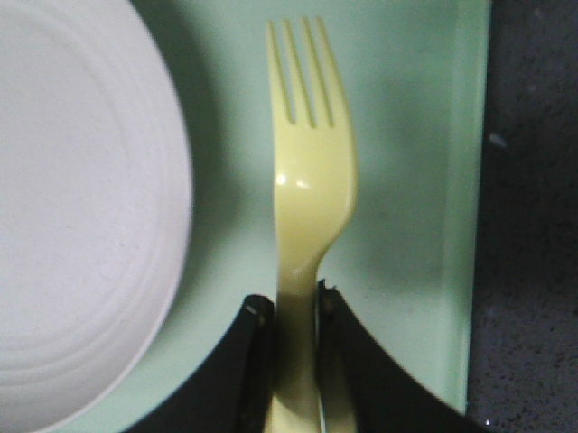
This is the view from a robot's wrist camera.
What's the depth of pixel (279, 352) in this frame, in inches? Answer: I'd say 4.3 in.
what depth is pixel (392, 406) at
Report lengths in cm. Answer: 6.6 cm or so.
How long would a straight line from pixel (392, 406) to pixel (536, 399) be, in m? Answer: It comes to 0.146 m.
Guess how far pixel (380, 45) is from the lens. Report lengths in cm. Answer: About 16.8 cm from the camera.
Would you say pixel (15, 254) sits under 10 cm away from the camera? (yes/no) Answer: no
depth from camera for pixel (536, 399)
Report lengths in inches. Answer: 6.9 in, roughly.
